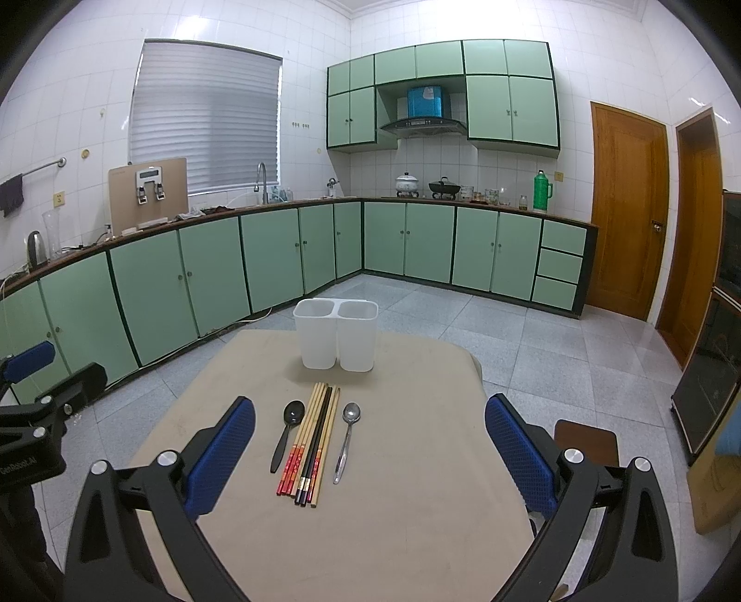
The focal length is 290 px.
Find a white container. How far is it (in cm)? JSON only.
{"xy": [361, 320], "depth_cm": 47.0}
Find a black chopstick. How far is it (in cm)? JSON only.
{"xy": [302, 490], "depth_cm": 29.3}
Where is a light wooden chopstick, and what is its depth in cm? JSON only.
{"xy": [333, 410], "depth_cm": 43.1}
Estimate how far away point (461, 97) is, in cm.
208.0
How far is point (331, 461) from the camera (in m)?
0.342
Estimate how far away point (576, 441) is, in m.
0.601
